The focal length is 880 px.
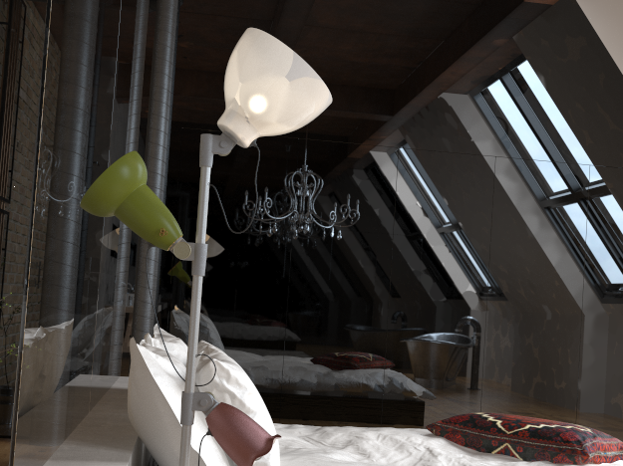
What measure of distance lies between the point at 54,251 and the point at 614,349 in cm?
466

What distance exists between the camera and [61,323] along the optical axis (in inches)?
93.5

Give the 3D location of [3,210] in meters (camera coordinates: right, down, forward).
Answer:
(-1.90, -0.14, 5.46)

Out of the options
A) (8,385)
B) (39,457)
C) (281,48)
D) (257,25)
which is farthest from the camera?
(257,25)

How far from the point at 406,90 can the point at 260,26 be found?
1035 millimetres

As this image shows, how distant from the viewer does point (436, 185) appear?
5.84 metres

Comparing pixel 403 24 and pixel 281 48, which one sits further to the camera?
pixel 403 24

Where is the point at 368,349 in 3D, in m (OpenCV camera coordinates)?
(0.37, 0.76, 5.70)

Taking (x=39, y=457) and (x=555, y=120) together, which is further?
(x=555, y=120)

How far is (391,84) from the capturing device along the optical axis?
5845mm

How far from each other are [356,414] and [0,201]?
8.55 feet

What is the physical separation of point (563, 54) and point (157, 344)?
3884 millimetres

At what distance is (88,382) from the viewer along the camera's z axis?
3127 mm

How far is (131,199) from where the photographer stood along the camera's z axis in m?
2.00

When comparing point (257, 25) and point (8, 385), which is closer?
point (8, 385)

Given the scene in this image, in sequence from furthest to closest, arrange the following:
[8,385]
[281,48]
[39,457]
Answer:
1. [8,385]
2. [39,457]
3. [281,48]

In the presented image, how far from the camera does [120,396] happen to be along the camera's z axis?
3754 mm

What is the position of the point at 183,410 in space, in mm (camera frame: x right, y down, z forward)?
(-291, 406, 2005)

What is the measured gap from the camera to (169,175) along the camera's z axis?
5.61 m

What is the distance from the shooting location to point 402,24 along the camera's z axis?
5882 millimetres

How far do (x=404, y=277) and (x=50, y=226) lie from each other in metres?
3.89

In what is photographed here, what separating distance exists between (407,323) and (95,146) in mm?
3300

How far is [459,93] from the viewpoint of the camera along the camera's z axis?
590 centimetres
